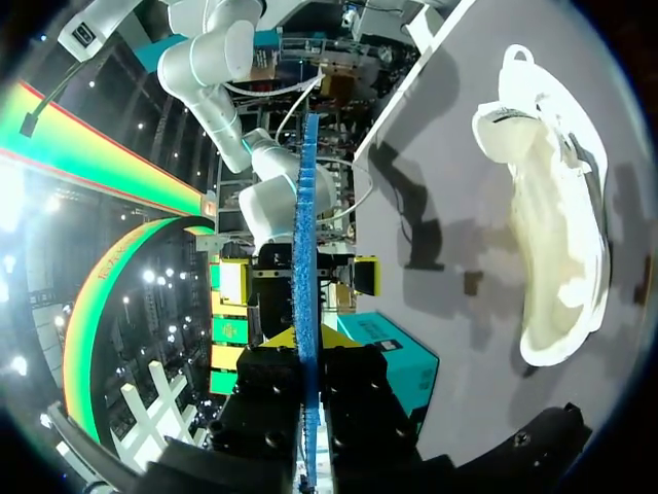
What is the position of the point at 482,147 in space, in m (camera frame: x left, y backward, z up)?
(-0.093, -0.091, 0.057)

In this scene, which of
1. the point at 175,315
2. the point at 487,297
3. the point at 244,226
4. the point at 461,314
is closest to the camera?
the point at 487,297

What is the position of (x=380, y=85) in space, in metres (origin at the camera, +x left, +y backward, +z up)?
(-0.674, -1.930, 1.836)

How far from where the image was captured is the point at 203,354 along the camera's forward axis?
5.846 meters

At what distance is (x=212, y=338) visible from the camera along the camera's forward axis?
244.71 inches

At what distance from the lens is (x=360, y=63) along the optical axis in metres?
1.899

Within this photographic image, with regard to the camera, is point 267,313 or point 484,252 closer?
point 267,313

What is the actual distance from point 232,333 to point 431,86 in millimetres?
7529

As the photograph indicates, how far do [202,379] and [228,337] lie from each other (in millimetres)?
1897

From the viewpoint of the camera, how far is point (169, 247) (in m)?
4.830

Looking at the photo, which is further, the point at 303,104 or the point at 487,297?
the point at 303,104

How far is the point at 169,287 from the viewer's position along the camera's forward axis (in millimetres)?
4797

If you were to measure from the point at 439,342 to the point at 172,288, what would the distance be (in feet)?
20.938

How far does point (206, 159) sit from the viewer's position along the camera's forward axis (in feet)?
18.963

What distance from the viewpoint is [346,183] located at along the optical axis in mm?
2737

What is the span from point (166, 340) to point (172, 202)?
3657 millimetres

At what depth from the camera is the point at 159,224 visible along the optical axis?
4.117 meters
